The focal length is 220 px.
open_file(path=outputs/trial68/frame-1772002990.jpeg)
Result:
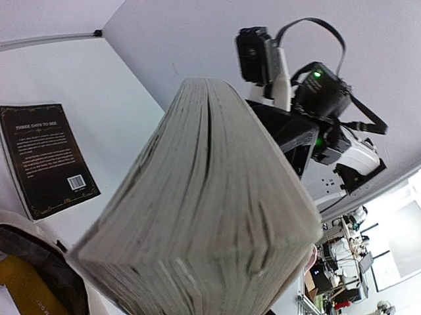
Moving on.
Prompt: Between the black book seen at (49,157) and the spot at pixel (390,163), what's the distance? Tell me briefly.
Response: roughly 96.1 centimeters

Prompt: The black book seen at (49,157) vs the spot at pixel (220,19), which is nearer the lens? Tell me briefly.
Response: The black book seen at (49,157) is closer.

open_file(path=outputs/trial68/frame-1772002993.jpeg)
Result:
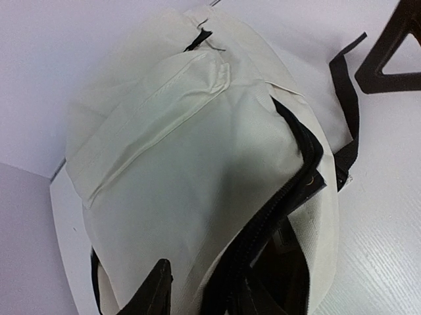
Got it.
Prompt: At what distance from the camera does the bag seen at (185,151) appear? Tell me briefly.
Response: Somewhere near 16.0 centimeters.

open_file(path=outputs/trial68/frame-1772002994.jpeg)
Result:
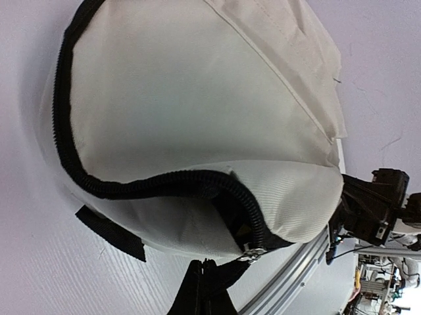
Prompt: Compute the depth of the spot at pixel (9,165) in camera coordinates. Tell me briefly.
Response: Looks like 15.4 centimeters.

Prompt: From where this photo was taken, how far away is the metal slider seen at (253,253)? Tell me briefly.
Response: Roughly 10.4 centimeters.

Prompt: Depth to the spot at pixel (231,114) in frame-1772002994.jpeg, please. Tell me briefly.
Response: About 22.0 centimeters.

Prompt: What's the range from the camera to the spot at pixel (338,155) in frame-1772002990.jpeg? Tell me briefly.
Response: About 29.6 centimeters from the camera.

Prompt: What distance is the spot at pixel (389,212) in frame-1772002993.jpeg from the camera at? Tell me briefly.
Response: The spot at pixel (389,212) in frame-1772002993.jpeg sits about 17.7 centimeters away.

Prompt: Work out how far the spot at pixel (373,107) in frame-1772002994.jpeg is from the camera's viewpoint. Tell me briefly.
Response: It's 58.0 centimeters away.

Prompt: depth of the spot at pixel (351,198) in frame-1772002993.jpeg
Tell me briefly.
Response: It's 20.4 centimeters away.

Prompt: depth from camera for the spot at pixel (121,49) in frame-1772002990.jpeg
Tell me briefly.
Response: It's roughly 67.5 centimeters from the lens.

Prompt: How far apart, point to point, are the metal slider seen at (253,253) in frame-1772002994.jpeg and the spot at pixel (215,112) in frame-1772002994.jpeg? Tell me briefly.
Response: That's roughly 14.4 centimeters.

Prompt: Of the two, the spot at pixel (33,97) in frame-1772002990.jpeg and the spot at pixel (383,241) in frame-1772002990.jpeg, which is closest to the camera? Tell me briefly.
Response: The spot at pixel (33,97) in frame-1772002990.jpeg is nearer the lens.

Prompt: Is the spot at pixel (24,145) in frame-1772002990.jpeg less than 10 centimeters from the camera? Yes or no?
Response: no

